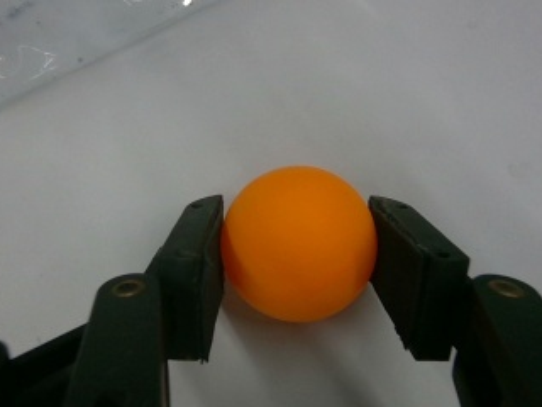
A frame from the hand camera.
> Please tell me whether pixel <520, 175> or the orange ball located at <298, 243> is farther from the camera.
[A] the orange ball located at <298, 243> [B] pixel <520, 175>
B
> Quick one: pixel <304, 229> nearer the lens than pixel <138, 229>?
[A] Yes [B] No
A
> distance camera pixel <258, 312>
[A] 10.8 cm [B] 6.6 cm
A
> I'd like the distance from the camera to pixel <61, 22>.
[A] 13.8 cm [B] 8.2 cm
A
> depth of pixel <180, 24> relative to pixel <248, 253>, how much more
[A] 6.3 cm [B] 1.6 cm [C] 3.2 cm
A
